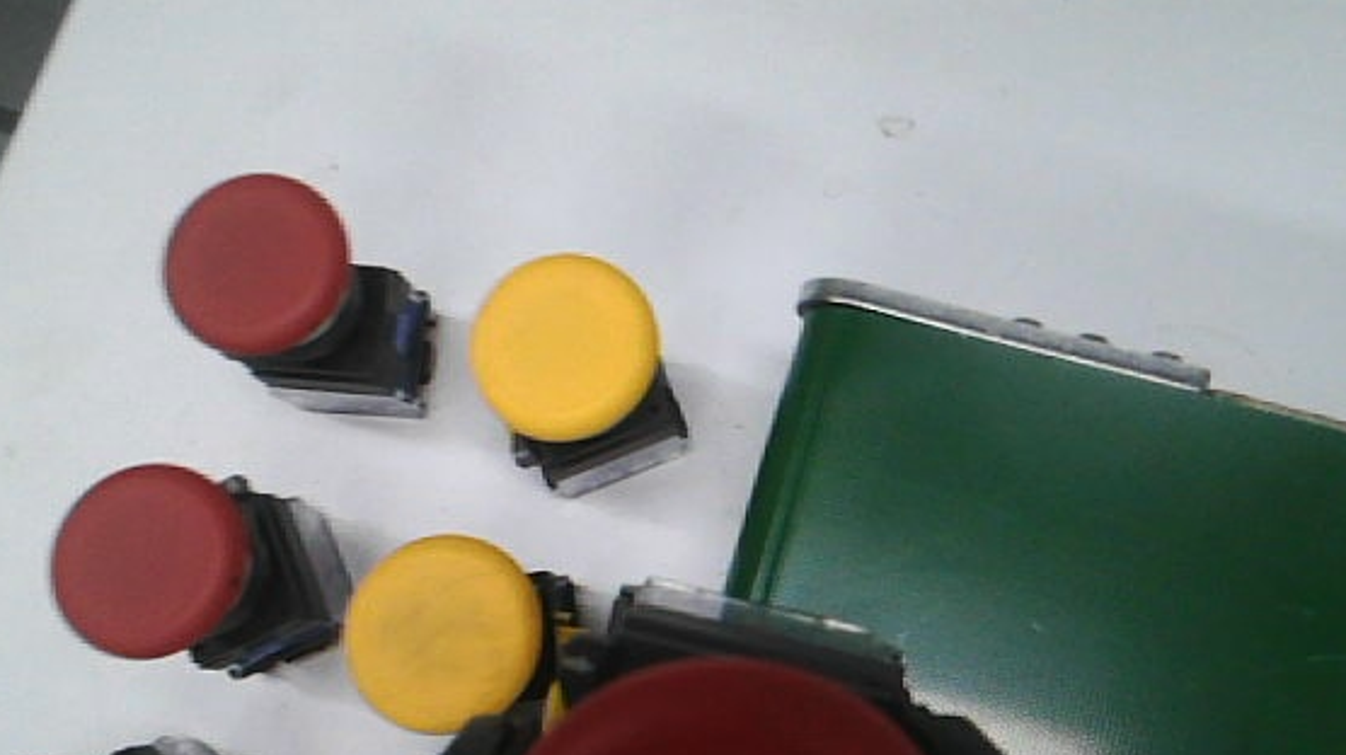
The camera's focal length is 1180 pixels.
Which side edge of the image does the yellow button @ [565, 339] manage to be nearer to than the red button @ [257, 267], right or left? right
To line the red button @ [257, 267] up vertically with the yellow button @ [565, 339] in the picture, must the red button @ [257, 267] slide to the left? no
